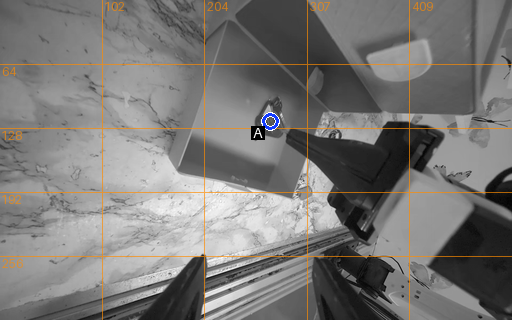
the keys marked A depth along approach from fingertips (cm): 12.1
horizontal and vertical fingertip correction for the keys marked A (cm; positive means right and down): [1.2, -4.0]
